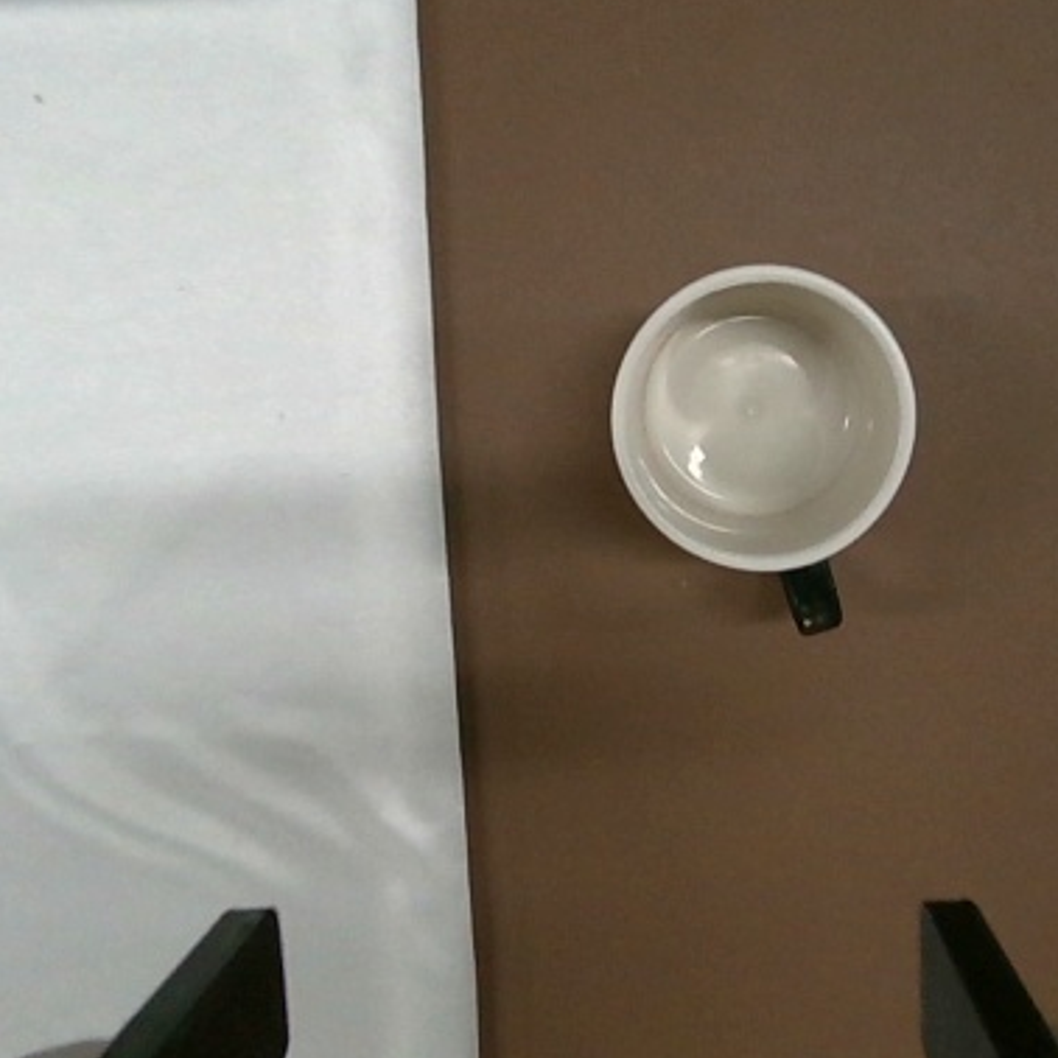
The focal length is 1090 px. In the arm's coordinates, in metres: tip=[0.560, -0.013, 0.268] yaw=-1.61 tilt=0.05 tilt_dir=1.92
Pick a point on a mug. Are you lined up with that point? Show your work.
Mug: pixel (765, 421)
Going straight down, the gripper lands at: (671, 584)
Error right in the image ≈ 0.037 m
Error up in the image ≈ 0.064 m
Image right, in the arm's axes = (cos(yaw), sin(yaw)) = (cos(-1.61), sin(-1.61)) = (-0.039, -0.999)
Image up, in the arm's axes = (-sin(yaw), cos(yaw)) = (0.999, -0.039)
Move = error right * image right + error up * image up = 0.037 * (-0.039, -0.999) + 0.064 * (0.999, -0.039) = (0.062, -0.039) m
Goal = tip + move = (0.560, -0.013) + (0.062, -0.039) = (0.622, -0.052) m
Distance to move = sqrt(0.062^2 + (-0.039)^2) = 0.073 m
Lined up (within 0.02 m)? 0.073 >= 0.02, so no
